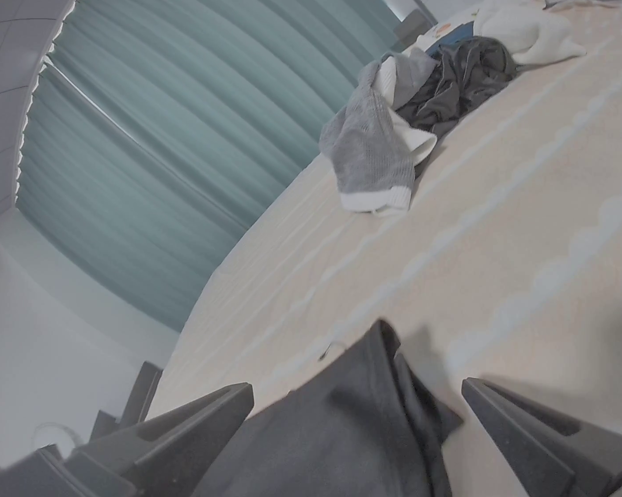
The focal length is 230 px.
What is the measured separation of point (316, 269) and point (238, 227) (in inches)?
61.11

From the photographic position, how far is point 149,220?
168.9cm

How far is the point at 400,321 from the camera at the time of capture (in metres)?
0.14

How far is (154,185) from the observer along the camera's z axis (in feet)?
5.08

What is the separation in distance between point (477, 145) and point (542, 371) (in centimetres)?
21.7

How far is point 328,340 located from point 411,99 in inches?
12.25

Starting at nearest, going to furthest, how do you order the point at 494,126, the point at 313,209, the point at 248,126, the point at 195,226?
1. the point at 494,126
2. the point at 313,209
3. the point at 248,126
4. the point at 195,226

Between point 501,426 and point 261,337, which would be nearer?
point 501,426

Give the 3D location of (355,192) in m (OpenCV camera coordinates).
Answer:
(0.054, -0.070, 0.280)

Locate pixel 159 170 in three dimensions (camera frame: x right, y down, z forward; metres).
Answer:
(-1.088, -0.563, 1.493)

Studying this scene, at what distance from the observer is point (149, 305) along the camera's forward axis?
7.077ft

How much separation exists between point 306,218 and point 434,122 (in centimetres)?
29.7

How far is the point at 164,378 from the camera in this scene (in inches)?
34.29

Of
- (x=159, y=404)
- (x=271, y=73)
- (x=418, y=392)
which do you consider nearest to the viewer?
(x=418, y=392)

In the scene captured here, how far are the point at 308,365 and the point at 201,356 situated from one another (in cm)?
44.0

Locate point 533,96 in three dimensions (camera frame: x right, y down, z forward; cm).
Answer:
(23.4, -18.1, 15.5)

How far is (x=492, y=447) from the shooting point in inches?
2.12

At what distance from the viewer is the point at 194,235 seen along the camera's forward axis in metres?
1.76

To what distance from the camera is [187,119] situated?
132.9 cm

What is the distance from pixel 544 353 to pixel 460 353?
0.04 m

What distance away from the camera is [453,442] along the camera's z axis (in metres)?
0.07

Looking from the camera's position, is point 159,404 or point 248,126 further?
point 248,126
